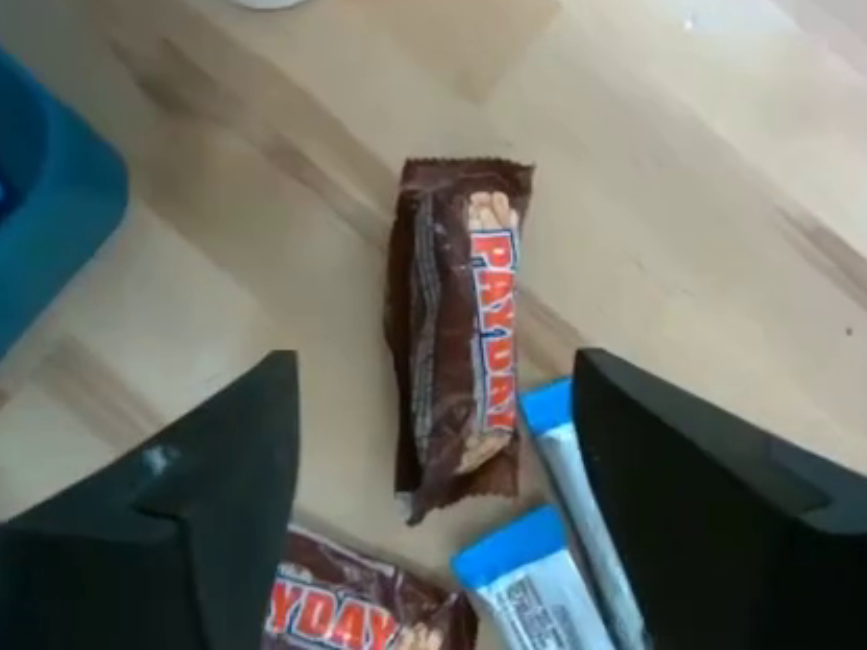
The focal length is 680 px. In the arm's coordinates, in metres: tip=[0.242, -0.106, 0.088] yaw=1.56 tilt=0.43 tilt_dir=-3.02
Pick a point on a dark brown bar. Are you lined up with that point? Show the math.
Dark brown bar: at (455, 326)
Where the gripper would land: (448, 362)
Error right in the image ≈ 0.002 m
Error up in the image ≈ 0.009 m
Image right, in the arm's axes = (cos(yaw), sin(yaw)) = (cos(1.56), sin(1.56)) = (0.011, 1.000)
Image up, in the arm's axes = (-sin(yaw), cos(yaw)) = (-1.000, 0.011)
Move = error right · image right + error up · image up = 0.002 · (0.011, 1.000) + 0.009 · (-1.000, 0.011) = (-0.009, 0.002) m
Target = tip + move = (0.242, -0.106) + (-0.009, 0.002) = (0.233, -0.104) m
Length of the move = √((-0.009)² + 0.002²) = 0.009 m
Lined up (within 0.02 m)? 0.009 < 0.02, so yes
